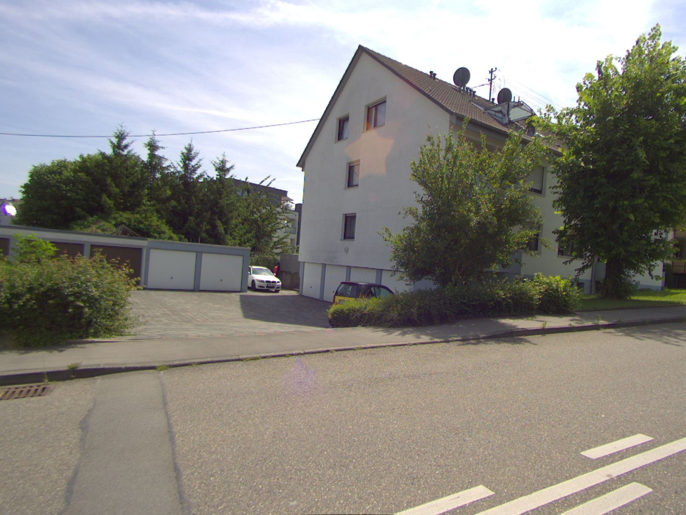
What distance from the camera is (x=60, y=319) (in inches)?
257

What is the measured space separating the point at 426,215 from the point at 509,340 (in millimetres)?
4463

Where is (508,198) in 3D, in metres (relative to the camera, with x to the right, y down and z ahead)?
(3.94, -1.33, 9.98)

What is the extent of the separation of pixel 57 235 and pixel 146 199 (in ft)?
29.2

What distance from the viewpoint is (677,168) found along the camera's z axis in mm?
13435

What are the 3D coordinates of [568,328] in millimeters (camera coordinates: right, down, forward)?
(5064, 1517, 9358)

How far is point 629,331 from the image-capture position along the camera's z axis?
9027 millimetres

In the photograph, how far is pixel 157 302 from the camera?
15.5 m

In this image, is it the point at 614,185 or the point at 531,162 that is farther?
the point at 614,185

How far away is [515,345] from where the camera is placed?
7.24 meters

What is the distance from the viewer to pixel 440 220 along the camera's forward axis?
36.0 ft

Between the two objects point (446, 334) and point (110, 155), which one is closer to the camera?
point (446, 334)

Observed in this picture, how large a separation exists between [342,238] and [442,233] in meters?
11.7

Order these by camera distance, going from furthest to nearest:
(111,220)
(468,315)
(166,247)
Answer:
(111,220)
(166,247)
(468,315)

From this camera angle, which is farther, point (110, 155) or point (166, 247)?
point (110, 155)

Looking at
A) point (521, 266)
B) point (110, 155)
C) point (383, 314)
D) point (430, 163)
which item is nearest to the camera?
point (383, 314)

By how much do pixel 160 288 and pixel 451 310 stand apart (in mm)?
15686

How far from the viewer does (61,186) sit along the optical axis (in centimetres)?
2470

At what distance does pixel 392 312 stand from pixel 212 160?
26.5 m

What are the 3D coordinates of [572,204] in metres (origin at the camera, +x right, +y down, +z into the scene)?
(8.23, -1.83, 14.97)

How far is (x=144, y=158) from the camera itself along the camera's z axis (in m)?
28.8

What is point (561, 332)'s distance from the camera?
8.68 m

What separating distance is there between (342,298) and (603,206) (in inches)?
401
